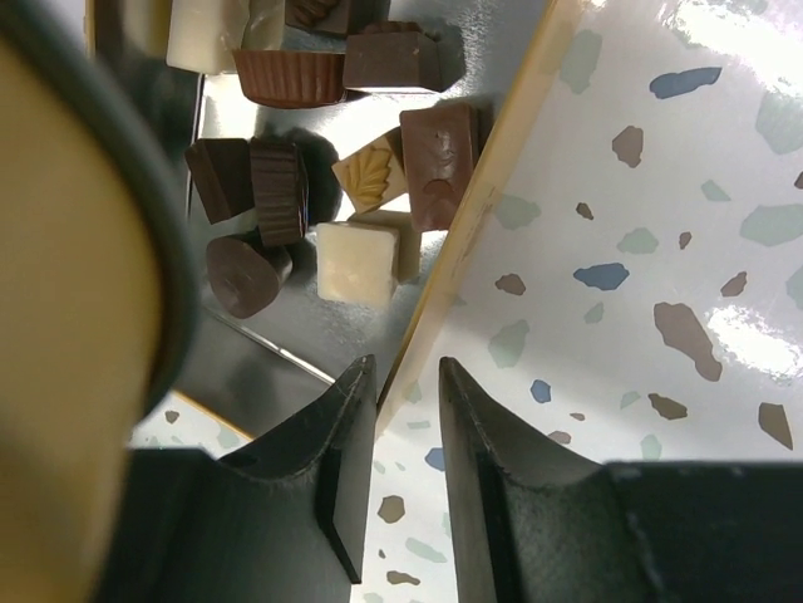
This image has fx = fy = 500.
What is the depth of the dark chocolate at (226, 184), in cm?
16.0
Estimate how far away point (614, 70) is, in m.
0.133
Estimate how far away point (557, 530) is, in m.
0.043
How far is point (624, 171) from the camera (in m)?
0.142
